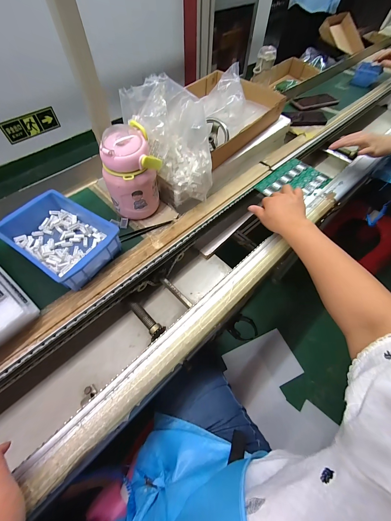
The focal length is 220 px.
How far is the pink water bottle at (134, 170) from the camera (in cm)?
43.2
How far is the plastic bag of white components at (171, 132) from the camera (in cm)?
45.5
